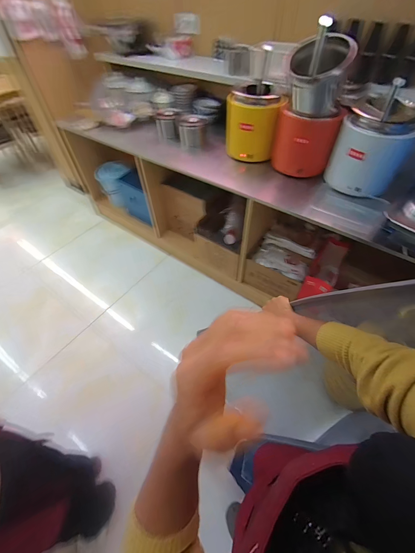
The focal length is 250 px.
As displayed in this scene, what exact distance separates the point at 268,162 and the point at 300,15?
2.648 feet

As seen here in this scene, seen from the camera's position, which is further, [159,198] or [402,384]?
[159,198]

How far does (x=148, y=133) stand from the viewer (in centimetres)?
160.9

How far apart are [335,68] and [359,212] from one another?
55.6 centimetres

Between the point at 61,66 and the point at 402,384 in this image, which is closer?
the point at 402,384

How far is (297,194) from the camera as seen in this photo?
1222mm

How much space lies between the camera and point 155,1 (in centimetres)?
164.0

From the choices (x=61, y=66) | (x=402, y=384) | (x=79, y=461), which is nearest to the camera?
(x=402, y=384)

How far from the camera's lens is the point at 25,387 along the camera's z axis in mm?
1428

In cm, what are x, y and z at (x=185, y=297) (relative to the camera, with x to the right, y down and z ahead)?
(-14.8, 13.7, 162.5)

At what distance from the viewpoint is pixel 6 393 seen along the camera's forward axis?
144.5 centimetres

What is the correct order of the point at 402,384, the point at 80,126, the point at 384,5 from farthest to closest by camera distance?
the point at 80,126, the point at 384,5, the point at 402,384

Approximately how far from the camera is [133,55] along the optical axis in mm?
1704

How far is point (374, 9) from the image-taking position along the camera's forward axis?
1.141m

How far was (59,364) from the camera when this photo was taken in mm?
1509

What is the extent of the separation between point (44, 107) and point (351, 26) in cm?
211.9

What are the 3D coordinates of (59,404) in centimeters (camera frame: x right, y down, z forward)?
(-87.8, 76.4, 145.8)

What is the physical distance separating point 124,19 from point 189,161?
1.172 metres

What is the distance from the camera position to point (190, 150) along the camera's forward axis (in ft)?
4.764

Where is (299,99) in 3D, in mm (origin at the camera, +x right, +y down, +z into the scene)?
(390, -749, 1040)

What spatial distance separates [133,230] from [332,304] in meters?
1.697

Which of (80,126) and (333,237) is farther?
(80,126)
